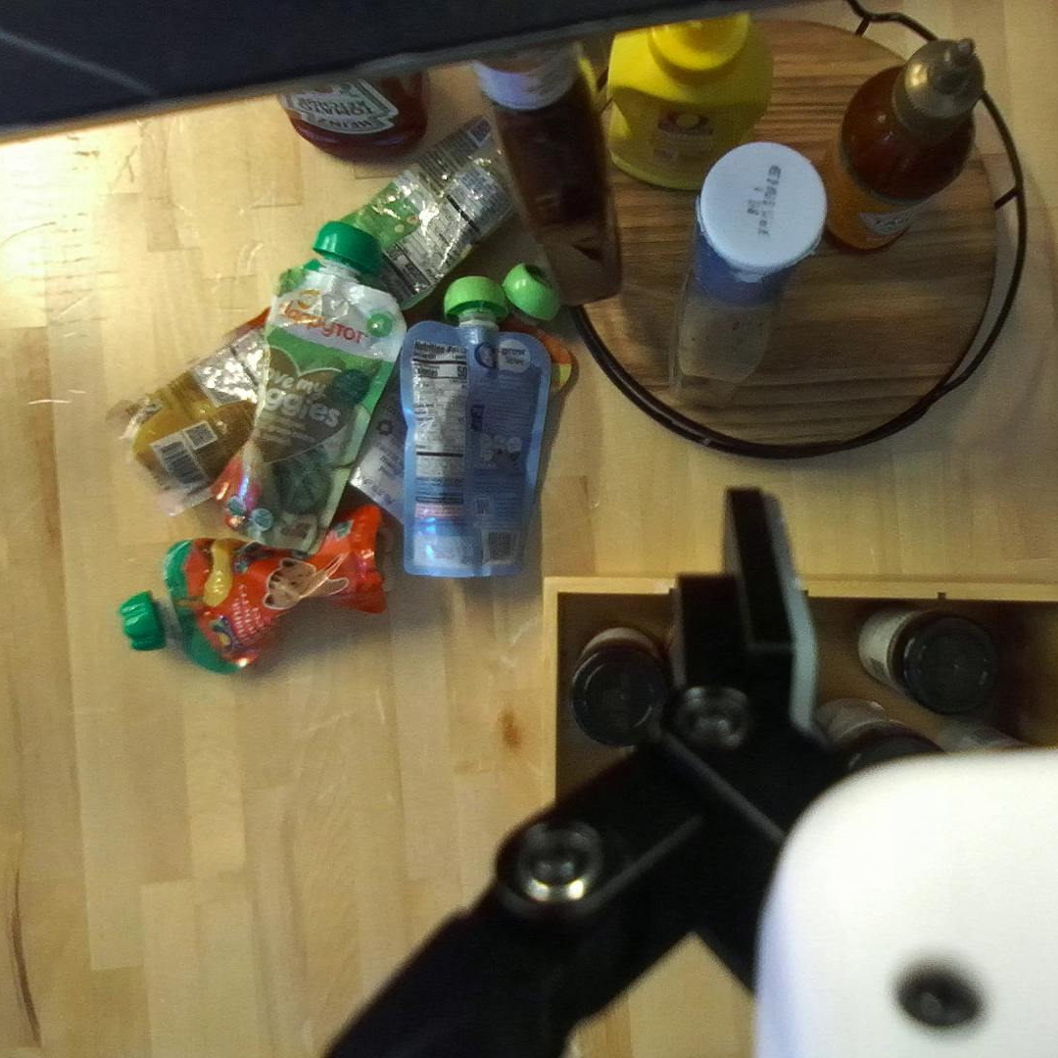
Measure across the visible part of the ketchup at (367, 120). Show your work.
Physical size ≈ 6.7 cm
Edge pixels: (295, 130), (426, 112)
Apparent size = √((426 - 295)² + (130 - 112)²) = 132 px
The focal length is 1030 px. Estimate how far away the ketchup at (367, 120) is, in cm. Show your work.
Depth = focal length · physical size / apparent size = 1030 · 6.7 / 132 = 52.3 cm
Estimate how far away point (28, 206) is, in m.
0.553
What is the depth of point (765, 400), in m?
0.539
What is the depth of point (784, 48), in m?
0.543
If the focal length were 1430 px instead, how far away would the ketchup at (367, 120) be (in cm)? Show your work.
Depth = focal length · physical size / apparent size = 1430 · 6.7 / 132 = 72.6 cm
